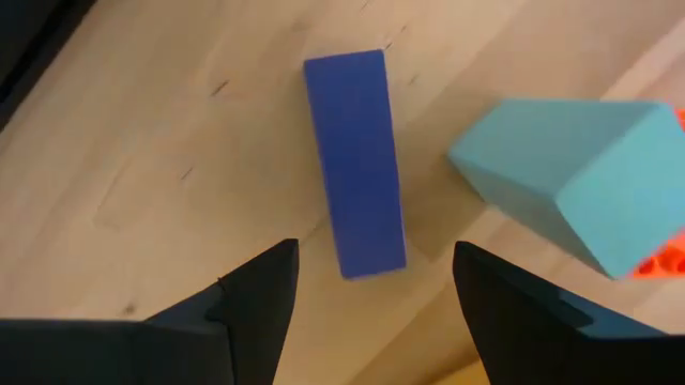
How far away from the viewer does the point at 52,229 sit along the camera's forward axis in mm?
122

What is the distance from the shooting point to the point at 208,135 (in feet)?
0.392

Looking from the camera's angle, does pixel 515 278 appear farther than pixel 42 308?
No

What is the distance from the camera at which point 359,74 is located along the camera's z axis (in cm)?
11.3

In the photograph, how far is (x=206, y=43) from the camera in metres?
0.112

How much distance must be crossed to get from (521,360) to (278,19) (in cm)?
11.7

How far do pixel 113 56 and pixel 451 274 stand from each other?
0.480 feet

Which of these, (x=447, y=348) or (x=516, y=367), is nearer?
(x=516, y=367)

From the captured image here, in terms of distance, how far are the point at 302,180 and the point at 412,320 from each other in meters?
0.077

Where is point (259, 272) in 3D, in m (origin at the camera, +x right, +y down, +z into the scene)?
(-0.020, 0.018, 0.080)

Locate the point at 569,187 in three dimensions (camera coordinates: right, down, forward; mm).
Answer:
(54, -2, 83)

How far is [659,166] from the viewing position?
0.272ft

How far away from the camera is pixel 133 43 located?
11.0cm

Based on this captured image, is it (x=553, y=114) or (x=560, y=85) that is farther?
(x=560, y=85)

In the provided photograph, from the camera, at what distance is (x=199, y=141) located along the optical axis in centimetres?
12.0

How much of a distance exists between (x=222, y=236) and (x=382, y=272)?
0.204 ft

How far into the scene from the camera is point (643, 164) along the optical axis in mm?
82
